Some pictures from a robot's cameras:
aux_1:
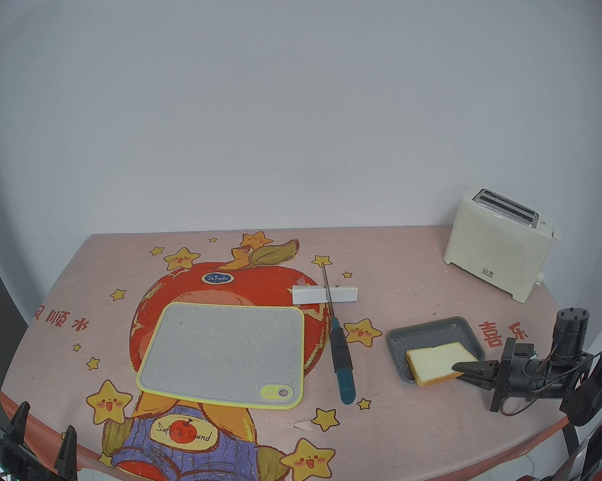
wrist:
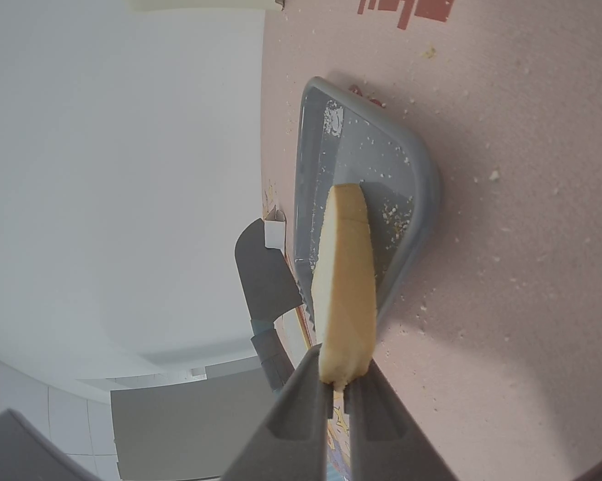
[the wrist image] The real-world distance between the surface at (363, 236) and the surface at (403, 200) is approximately 1.8 centimeters.
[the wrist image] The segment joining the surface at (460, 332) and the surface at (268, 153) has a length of 38.1 centimeters.
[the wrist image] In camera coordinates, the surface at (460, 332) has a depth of 5.8 centimeters.
